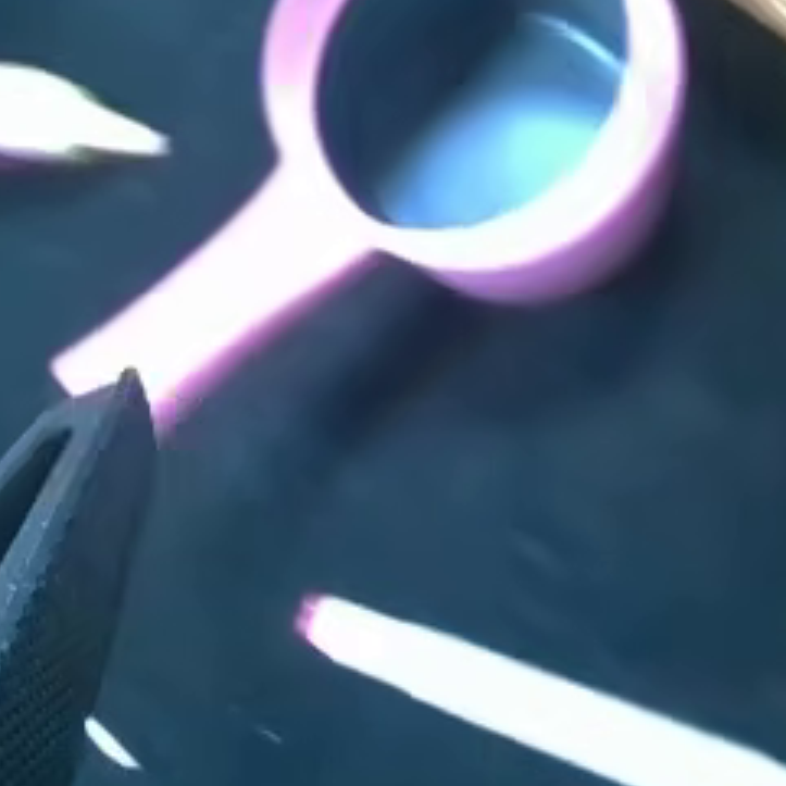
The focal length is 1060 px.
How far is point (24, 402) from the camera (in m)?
0.317
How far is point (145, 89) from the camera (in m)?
0.315
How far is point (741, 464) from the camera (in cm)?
26.7
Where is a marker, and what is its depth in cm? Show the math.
Pixel: (598, 732)
Opposite edges: (591, 771), (621, 699)
Apparent size = sqrt((621 - 591)^2 + (771 - 699)^2) = 78 px
True size: about 2.0 cm
Depth = focal length * true size / apparent size = 1060 * 2.0 / 78 = 27.2 cm
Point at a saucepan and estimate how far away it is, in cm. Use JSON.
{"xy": [481, 102], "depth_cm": 29.0}
